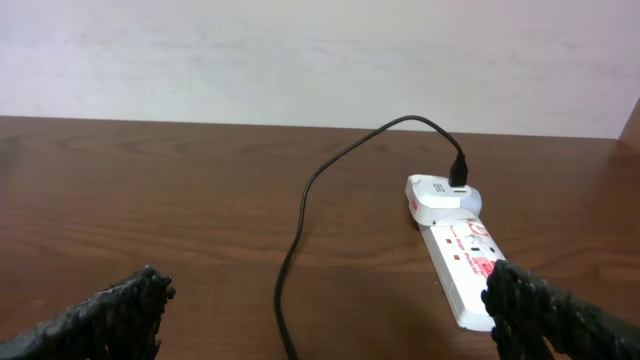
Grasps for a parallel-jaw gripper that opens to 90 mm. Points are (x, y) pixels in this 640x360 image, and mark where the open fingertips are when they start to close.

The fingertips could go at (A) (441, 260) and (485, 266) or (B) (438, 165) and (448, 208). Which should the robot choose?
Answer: B

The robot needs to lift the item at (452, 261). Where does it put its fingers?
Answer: [[419, 257], [509, 269]]

